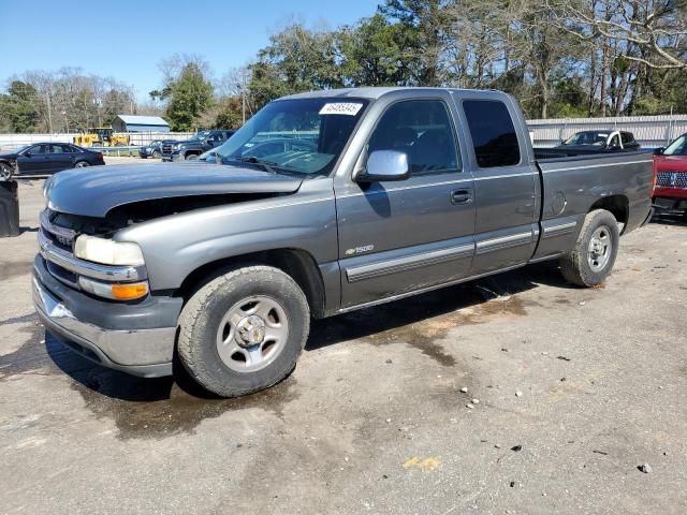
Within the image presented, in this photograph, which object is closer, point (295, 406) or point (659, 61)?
point (295, 406)

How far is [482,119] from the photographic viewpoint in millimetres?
4777

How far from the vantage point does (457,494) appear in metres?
2.71

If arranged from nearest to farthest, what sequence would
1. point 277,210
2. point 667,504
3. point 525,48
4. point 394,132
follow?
point 667,504, point 277,210, point 394,132, point 525,48

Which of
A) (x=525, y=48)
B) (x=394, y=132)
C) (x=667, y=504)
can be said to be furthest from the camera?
(x=525, y=48)

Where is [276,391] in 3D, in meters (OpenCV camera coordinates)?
(-0.44, 0.88, 3.75)

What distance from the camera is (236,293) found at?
133 inches

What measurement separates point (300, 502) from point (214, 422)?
909 mm

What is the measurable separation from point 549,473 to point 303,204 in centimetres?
206

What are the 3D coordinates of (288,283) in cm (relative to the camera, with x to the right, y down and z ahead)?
(-35, 17, 362)

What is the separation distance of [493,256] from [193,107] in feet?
232

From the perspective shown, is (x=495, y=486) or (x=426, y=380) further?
(x=426, y=380)

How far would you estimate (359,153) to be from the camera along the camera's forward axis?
3.88m

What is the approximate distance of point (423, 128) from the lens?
14.3 ft

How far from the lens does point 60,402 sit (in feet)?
11.8

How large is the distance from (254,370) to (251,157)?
1.64 meters

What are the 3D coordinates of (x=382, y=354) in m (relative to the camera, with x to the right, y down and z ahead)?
(0.30, 0.74, 4.36)

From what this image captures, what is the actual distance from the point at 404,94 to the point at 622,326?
280 cm

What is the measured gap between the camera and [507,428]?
3.30 meters

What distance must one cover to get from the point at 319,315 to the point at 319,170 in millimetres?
1006

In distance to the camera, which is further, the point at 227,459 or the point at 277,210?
the point at 277,210

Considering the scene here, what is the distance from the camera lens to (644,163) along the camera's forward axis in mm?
6215

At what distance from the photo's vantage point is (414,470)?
289 cm
